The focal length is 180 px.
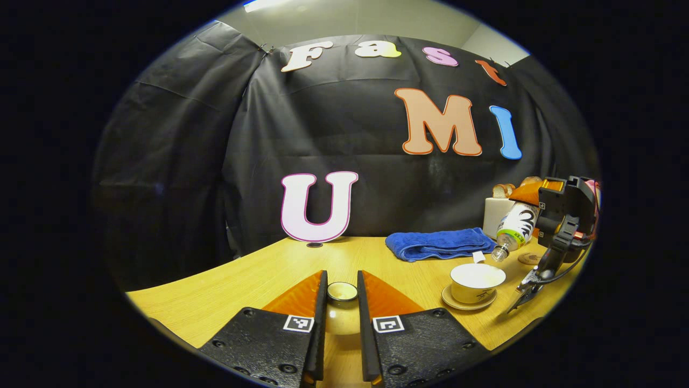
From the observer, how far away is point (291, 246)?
0.50 metres

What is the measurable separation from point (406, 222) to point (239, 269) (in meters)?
0.57

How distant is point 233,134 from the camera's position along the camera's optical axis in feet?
1.97

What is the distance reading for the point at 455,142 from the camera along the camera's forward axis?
1.744 ft

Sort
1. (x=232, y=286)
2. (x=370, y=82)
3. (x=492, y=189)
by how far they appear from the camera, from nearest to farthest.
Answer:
(x=232, y=286)
(x=492, y=189)
(x=370, y=82)

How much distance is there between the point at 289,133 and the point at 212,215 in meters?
0.49

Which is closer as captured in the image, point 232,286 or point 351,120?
point 232,286

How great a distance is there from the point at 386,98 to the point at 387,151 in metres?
0.25

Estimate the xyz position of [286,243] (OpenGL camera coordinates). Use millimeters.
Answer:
(-197, -186, -532)

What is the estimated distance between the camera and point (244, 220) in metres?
0.59

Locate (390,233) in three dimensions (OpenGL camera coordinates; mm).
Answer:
(176, -169, -631)

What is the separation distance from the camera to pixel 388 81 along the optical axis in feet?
1.88

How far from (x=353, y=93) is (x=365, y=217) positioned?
57.5cm

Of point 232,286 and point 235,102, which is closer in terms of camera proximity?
point 232,286

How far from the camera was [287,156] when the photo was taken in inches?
25.58

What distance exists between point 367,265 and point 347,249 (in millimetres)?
130

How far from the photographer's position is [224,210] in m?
0.57

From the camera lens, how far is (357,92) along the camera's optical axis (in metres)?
0.60

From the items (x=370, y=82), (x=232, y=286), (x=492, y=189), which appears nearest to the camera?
(x=232, y=286)

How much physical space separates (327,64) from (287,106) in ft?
1.08

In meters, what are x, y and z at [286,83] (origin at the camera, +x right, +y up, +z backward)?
(-0.296, 0.631, -0.662)

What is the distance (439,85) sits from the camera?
0.53 m
